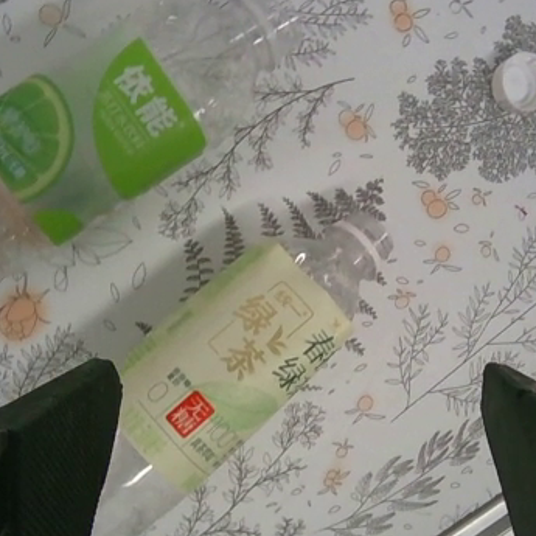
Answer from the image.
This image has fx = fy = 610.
Would the pale yellow-label bottle at (238,359) have to move leftward in the image to sit directly above or below the green-label bottle at (89,115)? -> yes
If the photo is trimmed a little at a time from the top, which of the green-label bottle at (89,115) or the pale yellow-label bottle at (238,359) gets cut off first? -> the green-label bottle
Reading the image from its top edge downward, does the pale yellow-label bottle at (238,359) come after the green-label bottle at (89,115)? -> yes
If the camera wanted to lean toward the green-label bottle at (89,115), which way would it lean, left or right? -> left
